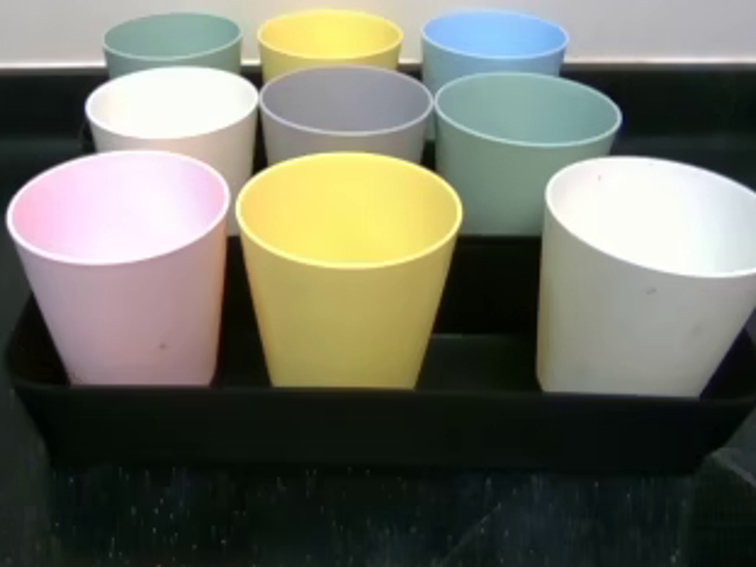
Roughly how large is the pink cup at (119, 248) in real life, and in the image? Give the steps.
True size ≈ 8.4 cm
Opposite edges: (119, 152), (119, 383)
Size in pixels = 383 − 152 = 231 px
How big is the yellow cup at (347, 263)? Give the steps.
True size ≈ 8.6 cm
Opposite edges: (345, 384), (349, 153)
Size in pixels = √((349 − 345)² + (384 − 153)²) = 231 px
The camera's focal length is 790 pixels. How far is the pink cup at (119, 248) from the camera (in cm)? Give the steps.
Distance from the camera = focal length × true size / size in pixels = 790 × 8.4 / 231 = 28.7 cm
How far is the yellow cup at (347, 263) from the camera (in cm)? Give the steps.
Distance from the camera = focal length × true size / size in pixels = 790 × 8.6 / 231 = 29.4 cm
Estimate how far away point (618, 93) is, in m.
0.47
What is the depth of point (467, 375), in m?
0.32
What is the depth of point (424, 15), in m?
0.47
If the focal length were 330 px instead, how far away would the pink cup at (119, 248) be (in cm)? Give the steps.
Distance from the camera = focal length × true size / size in pixels = 330 × 8.4 / 231 = 12.0 cm
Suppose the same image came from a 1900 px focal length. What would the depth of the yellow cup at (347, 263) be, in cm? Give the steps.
Distance from the camera = focal length × true size / size in pixels = 1900 × 8.6 / 231 = 70.7 cm
